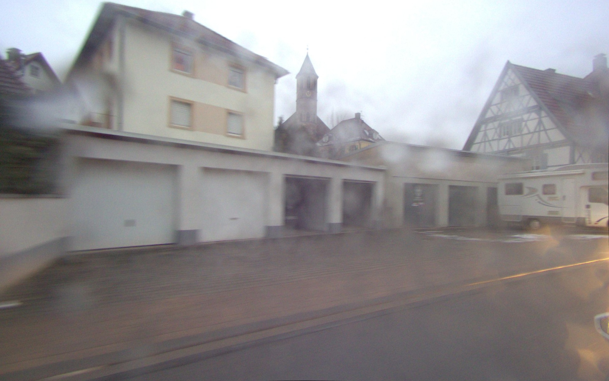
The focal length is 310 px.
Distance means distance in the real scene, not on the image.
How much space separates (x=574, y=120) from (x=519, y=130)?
3.02m

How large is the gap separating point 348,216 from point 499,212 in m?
8.40

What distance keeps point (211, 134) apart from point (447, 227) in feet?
45.2

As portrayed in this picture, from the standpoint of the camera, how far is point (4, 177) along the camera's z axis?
450 centimetres

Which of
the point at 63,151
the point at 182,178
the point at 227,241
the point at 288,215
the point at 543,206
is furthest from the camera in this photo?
the point at 543,206

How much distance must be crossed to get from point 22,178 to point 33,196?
567 millimetres

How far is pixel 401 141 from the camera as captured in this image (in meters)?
15.1

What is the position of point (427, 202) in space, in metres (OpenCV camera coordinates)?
(6.31, 0.48, 16.32)

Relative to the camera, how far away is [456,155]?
16.8 m

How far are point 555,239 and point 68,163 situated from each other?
14036 mm

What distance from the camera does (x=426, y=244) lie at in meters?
9.20

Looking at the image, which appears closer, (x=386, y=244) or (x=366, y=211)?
(x=386, y=244)

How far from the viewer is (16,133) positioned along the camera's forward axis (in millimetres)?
4705

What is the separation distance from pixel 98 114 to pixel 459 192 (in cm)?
2078

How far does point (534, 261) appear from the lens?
22.7 ft

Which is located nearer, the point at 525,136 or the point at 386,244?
the point at 386,244

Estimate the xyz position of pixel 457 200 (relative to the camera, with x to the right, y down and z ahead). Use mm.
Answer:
(8331, 430, 17313)

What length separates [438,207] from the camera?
1631 cm

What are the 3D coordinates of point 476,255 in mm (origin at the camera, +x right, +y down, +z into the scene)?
(4202, 1478, 7711)

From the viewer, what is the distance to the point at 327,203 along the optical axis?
40.5 feet

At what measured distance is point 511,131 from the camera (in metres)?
22.6

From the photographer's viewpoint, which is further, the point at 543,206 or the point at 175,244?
the point at 543,206

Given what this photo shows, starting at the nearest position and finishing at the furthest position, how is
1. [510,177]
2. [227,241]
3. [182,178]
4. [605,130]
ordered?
1. [182,178]
2. [227,241]
3. [510,177]
4. [605,130]
